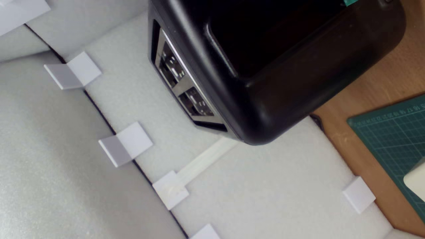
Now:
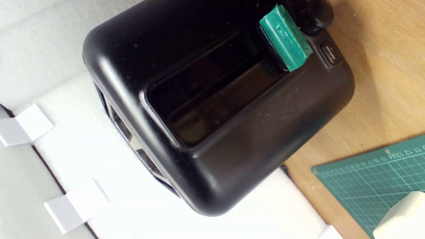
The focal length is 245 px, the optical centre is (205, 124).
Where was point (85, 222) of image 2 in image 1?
[133, 159]
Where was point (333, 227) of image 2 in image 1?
[361, 178]
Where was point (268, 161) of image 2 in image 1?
[315, 95]
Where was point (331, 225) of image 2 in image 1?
[359, 177]
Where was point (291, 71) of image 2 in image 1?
[347, 5]
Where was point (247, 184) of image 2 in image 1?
[293, 116]
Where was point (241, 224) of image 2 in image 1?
[272, 169]
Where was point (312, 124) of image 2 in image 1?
[361, 63]
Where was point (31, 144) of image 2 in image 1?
[83, 89]
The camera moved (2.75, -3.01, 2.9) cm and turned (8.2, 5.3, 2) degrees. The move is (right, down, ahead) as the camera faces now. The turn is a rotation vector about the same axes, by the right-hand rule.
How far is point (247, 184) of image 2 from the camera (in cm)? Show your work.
Same point in image 1: (293, 116)
Lens distortion: small
Corrected for the turn = (293, 116) rotated by (-8.2, -5.3, -2) degrees = (269, 148)
Disparity in y = 148 - 184 = -36 px
Pixels from centre = 148 - 124 = 24 px
Depth = (focal length · move down - pixels from centre · move ahead) / disparity = (245 · (-3.01) - 24 · 2.9) / (-36) = (-737.45 - 69.6) / (-36) = -807.05 / (-36) = 22.4 cm
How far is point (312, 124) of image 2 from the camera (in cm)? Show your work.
Same point in image 1: (361, 63)
Lens distortion: small
Corrected for the turn = (361, 63) rotated by (-8.2, -5.3, -2) degrees = (326, 97)
Disparity in y = 97 - 124 = -27 px
Pixels from centre = 97 - 124 = -27 px
Depth = (focal length · move down - pixels from centre · move ahead) / disparity = (245 · (-3.01) - (-27) · 2.9) / (-27) = (-737.45 - (-78.3)) / (-27) = -659.15 / (-27) = 24.4 cm
